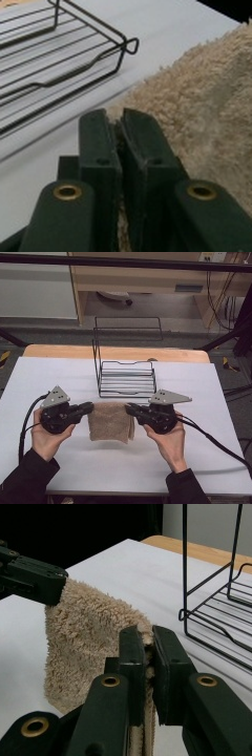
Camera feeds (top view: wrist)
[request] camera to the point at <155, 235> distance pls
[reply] 3.3 inches
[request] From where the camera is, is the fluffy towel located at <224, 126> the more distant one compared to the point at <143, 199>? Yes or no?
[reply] Yes
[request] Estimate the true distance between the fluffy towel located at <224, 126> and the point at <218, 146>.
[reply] 0.4 inches
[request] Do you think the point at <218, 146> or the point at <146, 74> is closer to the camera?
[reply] The point at <218, 146>
